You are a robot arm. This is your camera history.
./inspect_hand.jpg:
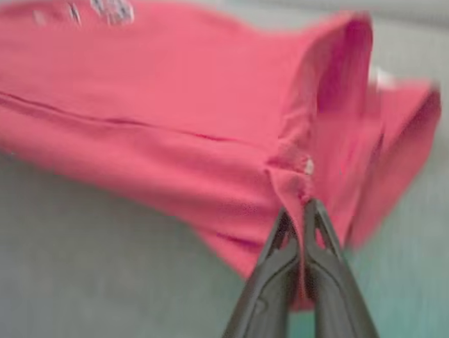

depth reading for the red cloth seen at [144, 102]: 0.168m
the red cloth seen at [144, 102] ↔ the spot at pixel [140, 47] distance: 0.069m
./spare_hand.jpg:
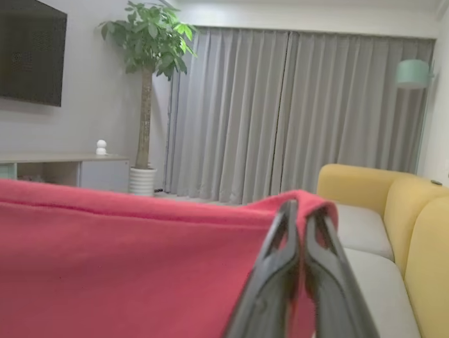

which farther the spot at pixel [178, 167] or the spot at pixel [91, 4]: the spot at pixel [178, 167]
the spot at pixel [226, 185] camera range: 3.962m
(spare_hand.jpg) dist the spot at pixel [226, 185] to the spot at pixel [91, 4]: 2.166m
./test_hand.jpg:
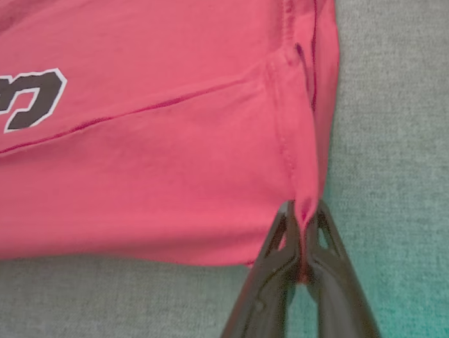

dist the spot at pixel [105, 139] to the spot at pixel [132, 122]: 0.014m
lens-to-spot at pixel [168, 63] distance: 0.177m
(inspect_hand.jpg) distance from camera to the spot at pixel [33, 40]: 0.230m
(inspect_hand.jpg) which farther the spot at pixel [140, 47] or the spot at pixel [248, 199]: the spot at pixel [140, 47]
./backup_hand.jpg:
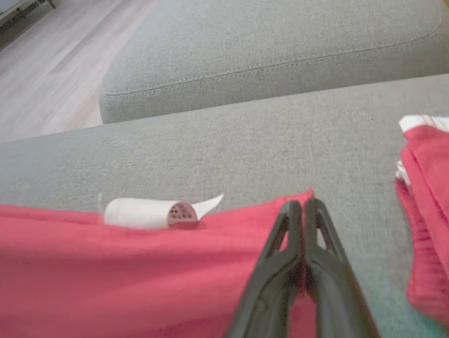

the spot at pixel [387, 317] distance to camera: 0.127m
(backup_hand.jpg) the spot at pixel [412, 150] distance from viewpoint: 0.135m
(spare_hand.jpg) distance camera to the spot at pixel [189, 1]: 4.106m
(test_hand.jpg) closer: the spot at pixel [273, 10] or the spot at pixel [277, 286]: the spot at pixel [277, 286]
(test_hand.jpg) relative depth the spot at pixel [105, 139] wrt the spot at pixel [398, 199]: 0.054m
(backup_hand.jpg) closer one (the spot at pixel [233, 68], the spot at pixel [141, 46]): the spot at pixel [233, 68]
